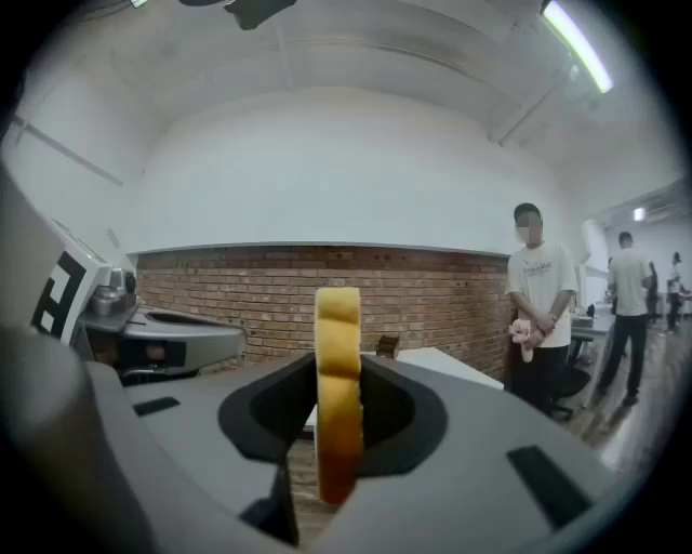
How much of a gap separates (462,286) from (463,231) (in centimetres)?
40.4

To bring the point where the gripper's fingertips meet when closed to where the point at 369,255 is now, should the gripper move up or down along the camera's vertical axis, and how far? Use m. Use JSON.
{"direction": "up", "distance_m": 0.185}

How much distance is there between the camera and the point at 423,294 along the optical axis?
1.039 metres

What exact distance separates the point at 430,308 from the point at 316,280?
799 millimetres

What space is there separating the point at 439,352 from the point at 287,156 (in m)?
1.607

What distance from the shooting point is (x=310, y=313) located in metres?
1.006

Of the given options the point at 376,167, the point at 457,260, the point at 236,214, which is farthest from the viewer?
the point at 457,260

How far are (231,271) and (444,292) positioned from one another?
1.500 m

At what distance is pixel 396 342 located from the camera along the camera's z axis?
0.871 m

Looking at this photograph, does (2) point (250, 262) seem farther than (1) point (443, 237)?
Yes

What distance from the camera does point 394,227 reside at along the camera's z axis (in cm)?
92.7

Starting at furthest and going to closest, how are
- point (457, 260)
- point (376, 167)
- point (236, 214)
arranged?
1. point (457, 260)
2. point (376, 167)
3. point (236, 214)

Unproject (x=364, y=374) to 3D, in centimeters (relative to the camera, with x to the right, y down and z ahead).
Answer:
(1.5, 6.3, 9.5)

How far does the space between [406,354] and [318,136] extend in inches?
61.58

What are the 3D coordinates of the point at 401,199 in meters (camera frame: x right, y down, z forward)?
(0.383, -0.484, 0.944)

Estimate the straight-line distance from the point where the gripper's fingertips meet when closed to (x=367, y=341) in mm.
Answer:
980

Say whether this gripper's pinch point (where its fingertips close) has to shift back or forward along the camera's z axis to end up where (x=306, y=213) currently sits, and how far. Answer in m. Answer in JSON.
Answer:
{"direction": "forward", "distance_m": 0.792}

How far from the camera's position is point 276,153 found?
35.19 inches

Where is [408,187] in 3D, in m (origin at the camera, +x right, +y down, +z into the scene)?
(0.440, -0.581, 0.954)

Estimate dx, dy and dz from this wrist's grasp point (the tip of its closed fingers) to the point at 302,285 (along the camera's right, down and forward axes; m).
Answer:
(-0.240, 0.004, 0.913)

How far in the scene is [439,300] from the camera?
103.9 cm

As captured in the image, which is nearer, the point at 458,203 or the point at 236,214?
the point at 236,214

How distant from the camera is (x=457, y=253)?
1.072m

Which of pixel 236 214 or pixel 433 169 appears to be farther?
pixel 433 169

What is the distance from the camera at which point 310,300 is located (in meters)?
1.013

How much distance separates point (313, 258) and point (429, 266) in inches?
31.51

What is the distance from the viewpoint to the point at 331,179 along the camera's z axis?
92.0 cm
